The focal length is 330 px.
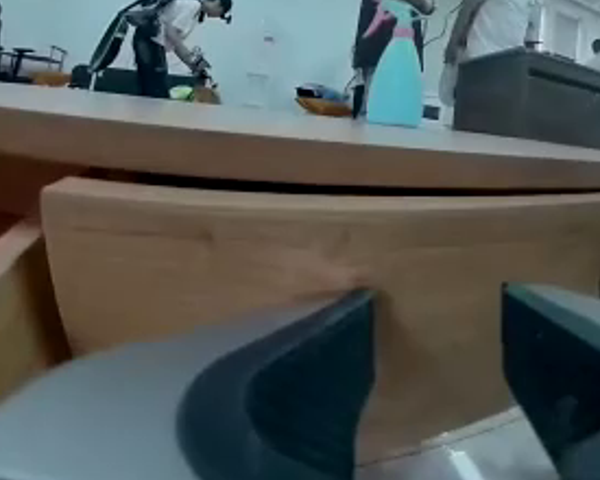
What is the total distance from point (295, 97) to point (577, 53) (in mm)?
4340

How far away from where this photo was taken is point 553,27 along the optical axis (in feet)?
10.02

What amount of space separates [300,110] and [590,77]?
9.386 ft

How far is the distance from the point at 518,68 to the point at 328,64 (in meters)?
2.76

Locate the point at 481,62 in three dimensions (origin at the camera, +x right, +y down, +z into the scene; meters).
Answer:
(0.630, -0.638, 0.946)

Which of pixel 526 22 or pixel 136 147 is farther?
pixel 526 22

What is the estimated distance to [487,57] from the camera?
35.43 inches

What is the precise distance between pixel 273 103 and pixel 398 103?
314.1 cm

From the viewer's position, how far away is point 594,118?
0.79 meters

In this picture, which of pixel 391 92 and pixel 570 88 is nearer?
pixel 391 92

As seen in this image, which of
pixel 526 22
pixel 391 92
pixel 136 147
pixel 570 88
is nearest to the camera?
pixel 136 147

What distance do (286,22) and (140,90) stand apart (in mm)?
1635

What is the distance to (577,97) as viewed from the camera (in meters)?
0.76

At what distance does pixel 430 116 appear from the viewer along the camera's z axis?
2999 mm

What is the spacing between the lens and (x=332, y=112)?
286.4 cm

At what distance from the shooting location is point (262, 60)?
2.97m

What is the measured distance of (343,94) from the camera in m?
3.11

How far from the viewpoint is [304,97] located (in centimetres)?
303.4

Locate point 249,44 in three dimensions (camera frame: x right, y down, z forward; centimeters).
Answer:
(-62.5, -187.1, 306.3)

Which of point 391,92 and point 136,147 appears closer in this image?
point 136,147

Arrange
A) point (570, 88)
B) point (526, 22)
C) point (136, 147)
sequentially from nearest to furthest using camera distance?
point (136, 147), point (570, 88), point (526, 22)

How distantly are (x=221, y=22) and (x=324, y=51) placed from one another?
42.89 inches

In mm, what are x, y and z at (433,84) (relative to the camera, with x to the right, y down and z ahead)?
(1450, -1772, 3271)
